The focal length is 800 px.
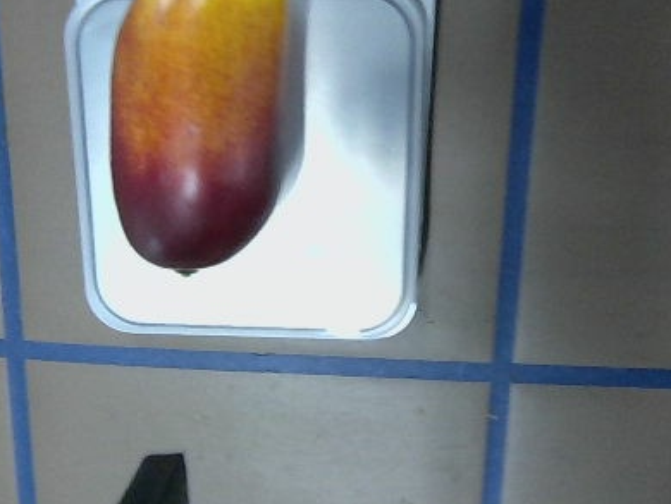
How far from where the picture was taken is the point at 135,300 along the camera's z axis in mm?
374

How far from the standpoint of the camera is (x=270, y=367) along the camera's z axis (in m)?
0.392

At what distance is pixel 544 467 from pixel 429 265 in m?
0.116

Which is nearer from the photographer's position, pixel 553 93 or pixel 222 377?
pixel 553 93

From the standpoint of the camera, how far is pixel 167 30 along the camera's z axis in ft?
0.895

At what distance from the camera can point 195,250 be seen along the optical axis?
29.1cm

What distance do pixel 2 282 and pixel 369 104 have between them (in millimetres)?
200

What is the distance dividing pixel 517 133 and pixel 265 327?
0.145 meters

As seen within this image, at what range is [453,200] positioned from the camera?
0.362m

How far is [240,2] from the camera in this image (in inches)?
11.00

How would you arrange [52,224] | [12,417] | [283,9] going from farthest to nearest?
[12,417], [52,224], [283,9]

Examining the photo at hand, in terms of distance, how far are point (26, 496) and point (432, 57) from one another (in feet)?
0.995

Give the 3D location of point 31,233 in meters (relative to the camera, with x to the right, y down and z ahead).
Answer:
(-0.145, -0.009, 0.383)

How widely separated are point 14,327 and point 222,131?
0.611 feet

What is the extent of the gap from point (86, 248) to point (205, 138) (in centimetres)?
12.2

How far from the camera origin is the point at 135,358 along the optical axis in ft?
1.303

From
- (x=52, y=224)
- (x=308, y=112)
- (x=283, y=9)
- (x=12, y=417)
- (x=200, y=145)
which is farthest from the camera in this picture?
(x=12, y=417)

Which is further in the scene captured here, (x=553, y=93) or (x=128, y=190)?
(x=553, y=93)

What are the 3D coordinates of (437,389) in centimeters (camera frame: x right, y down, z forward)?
(4.9, 6.6, 38.7)

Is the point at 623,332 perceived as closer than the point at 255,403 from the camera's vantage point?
Yes

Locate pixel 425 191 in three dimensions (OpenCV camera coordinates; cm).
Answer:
(4.1, -2.8, 36.1)

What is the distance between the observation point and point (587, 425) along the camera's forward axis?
1.257 ft

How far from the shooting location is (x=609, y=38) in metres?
0.336
